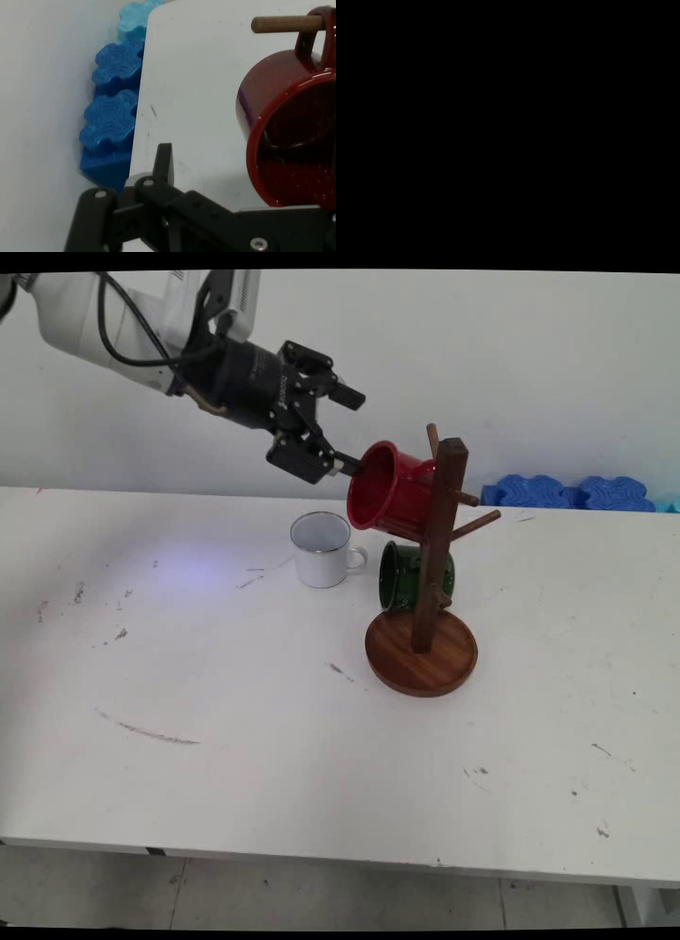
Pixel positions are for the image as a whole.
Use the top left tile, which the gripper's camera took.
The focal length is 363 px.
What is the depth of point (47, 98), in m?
0.657
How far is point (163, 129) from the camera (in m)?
0.585
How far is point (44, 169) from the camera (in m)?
0.615
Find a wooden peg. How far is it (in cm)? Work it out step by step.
Pixel: (283, 23)
Opposite edges: (251, 25), (324, 23)
Size in the image = √((324 − 251)² + (25 − 23)²) = 73 px
True size ≈ 4.5 cm
Distance from the camera = focal length × true size ÷ size in the image = 363 × 4.5 ÷ 73 = 22.4 cm
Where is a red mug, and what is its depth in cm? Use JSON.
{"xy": [301, 132], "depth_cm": 29.4}
